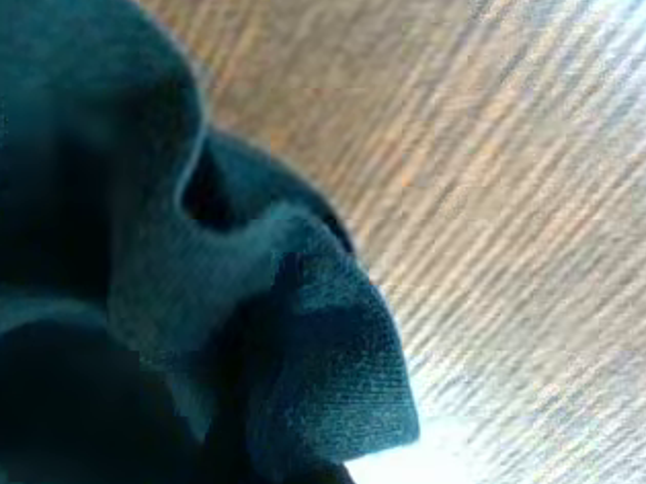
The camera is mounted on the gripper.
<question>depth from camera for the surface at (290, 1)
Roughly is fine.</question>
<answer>Close to 7 cm.</answer>
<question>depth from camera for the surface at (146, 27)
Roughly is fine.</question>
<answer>Close to 7 cm.</answer>
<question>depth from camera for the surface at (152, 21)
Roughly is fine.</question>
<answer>Close to 7 cm.</answer>
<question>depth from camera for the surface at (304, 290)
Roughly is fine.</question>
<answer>Close to 9 cm.</answer>
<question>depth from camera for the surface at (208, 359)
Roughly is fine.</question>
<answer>Close to 9 cm.</answer>
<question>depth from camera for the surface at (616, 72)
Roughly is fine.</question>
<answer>Close to 8 cm.</answer>
